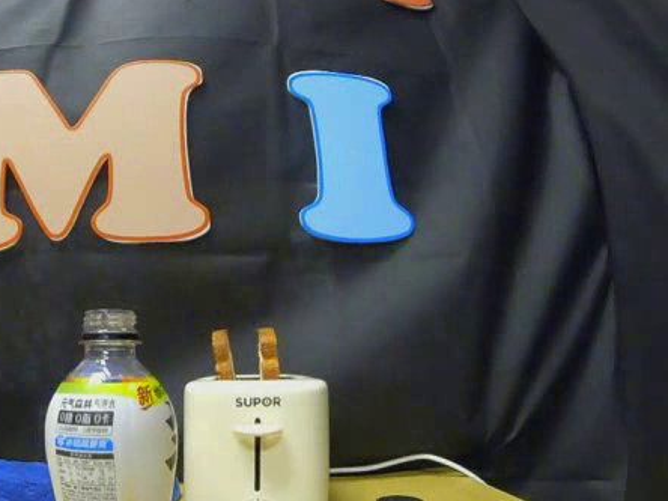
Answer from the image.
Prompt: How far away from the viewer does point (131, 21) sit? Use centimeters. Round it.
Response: Around 68cm.

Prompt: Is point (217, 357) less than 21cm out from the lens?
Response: nope

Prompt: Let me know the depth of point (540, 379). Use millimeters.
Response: About 621mm from the camera.

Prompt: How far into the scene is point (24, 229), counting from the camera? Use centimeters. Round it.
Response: The camera is 55cm from point (24, 229).

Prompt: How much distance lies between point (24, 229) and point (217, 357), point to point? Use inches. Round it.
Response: Looks like 14in.

